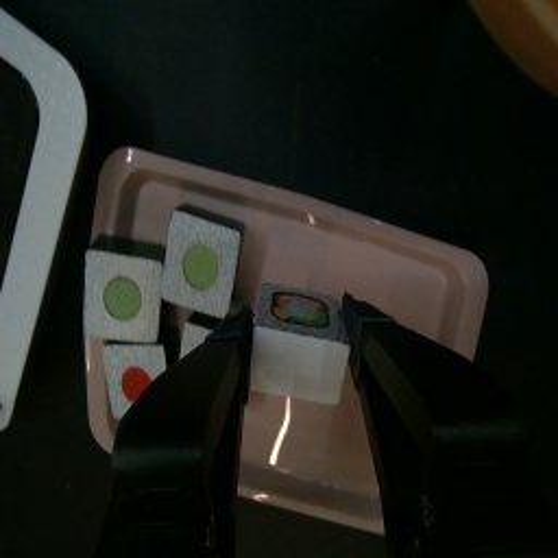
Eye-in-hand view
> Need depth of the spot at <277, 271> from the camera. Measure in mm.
185 mm
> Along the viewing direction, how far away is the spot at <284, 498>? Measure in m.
0.208 m
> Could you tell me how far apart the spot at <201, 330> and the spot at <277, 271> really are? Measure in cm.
4.6 cm
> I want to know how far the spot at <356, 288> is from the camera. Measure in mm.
185 mm
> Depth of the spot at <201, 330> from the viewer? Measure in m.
0.172 m
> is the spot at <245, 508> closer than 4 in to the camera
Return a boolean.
false
